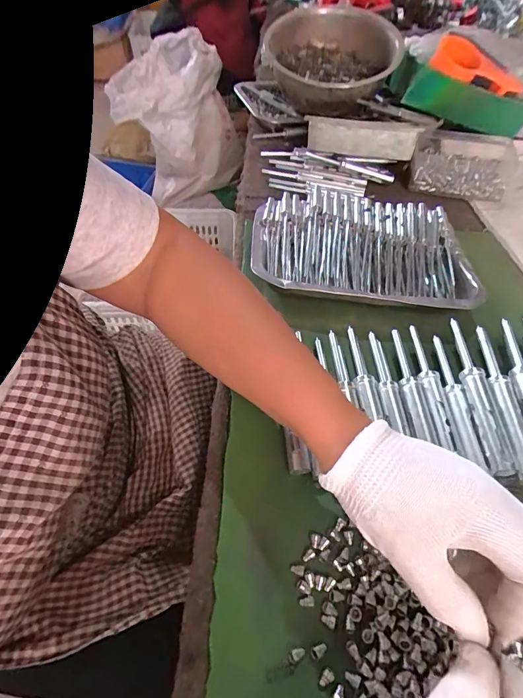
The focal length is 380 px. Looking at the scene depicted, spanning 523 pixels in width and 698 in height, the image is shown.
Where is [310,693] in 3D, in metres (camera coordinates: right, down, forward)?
(0.030, 0.208, 0.228)

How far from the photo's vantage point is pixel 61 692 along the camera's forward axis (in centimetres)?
36.8

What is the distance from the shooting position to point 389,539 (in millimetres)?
189

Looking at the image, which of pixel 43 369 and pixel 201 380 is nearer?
pixel 43 369

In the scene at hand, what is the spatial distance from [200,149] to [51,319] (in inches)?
47.14

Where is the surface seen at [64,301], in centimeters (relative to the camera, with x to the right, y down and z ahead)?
(-14.2, -3.5, 27.1)

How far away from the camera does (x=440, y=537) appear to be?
0.596ft

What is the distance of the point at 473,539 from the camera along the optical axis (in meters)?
0.18

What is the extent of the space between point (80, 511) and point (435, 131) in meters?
0.71

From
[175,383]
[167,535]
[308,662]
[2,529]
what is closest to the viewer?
[2,529]

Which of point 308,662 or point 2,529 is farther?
point 308,662

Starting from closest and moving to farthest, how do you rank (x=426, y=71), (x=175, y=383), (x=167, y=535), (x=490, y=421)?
(x=490, y=421) < (x=167, y=535) < (x=175, y=383) < (x=426, y=71)

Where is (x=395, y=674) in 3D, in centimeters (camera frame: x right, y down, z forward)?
(8.3, 20.2, 23.3)

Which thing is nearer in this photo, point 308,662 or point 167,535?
point 308,662

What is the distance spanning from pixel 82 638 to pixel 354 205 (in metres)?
0.52

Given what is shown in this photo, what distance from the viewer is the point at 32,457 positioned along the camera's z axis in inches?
9.44

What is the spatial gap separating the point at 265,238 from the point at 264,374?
26.0cm

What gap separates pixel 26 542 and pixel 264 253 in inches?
13.67

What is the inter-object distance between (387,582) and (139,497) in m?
0.29

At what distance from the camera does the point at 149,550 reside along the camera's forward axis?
0.39m

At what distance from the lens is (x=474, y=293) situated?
40.8cm

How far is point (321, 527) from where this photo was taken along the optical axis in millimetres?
287

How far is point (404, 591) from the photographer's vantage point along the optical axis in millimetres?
257
